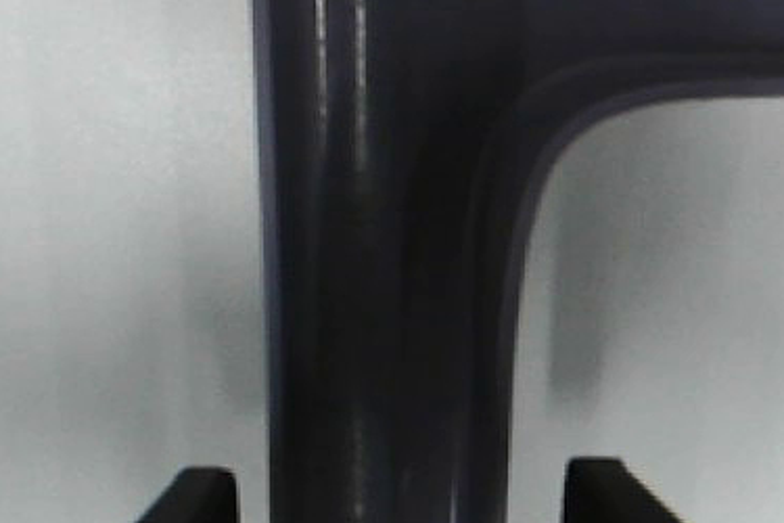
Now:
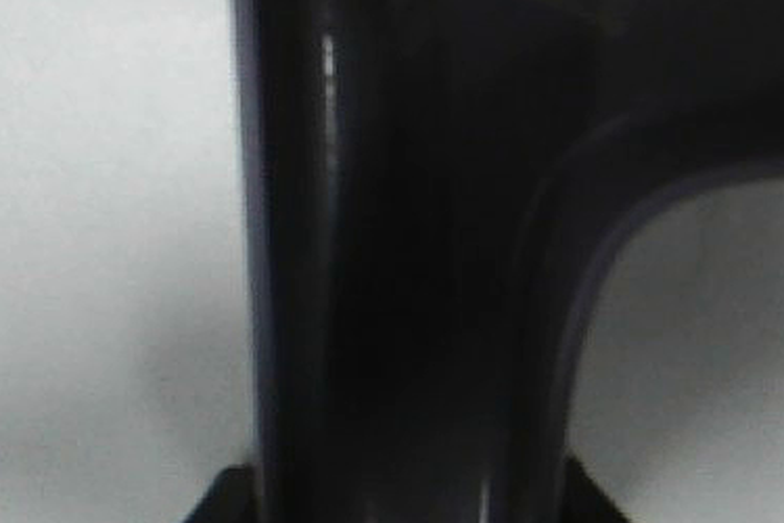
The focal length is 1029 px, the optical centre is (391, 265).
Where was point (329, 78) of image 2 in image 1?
[321, 42]
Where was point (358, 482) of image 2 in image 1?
[328, 371]
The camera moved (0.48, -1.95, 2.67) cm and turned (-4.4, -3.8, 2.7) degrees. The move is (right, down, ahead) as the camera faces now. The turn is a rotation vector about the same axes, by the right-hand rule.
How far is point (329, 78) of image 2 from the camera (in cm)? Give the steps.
Match in image 1: (321, 42)
Lens distortion: small
With the camera's turn undone = (321, 42) rotated by (4.4, 3.8, -2.7) degrees = (376, -40)
Parallax in y = -40 - 78 = -118 px
Pixels from centre = -40 - 265 = -305 px
Depth = (focal length · move down - pixels from centre · move ahead) / parallax = (1029 · (-1.95) - (-305) · 2.67) / (-118) = (-2006.55 - (-814.35)) / (-118) = -1192.2 / (-118) = 10.1 cm
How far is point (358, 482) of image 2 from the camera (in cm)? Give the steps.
Match in image 1: (328, 371)
Lens distortion: small
With the camera's turn undone = (328, 371) rotated by (4.4, 3.8, -2.7) degrees = (400, 293)
Parallax in y = 293 - 482 = -189 px
Pixels from centre = 293 - 265 = 28 px
Depth = (focal length · move down - pixels from centre · move ahead) / parallax = (1029 · (-1.95) - 28 · 2.67) / (-189) = (-2006.55 - 74.76) / (-189) = -2081.31 / (-189) = 11.0 cm
